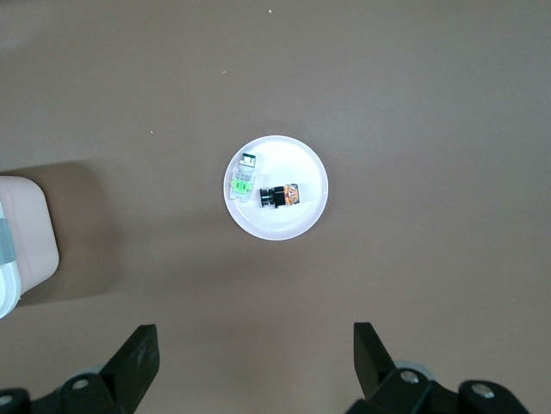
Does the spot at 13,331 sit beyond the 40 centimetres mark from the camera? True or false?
True

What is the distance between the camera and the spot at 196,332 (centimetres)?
64.3 centimetres

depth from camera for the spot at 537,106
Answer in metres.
0.575 metres

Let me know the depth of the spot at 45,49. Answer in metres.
0.582 metres

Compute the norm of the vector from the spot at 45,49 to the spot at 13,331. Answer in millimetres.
538 millimetres

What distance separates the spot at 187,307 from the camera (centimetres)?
63.7 centimetres

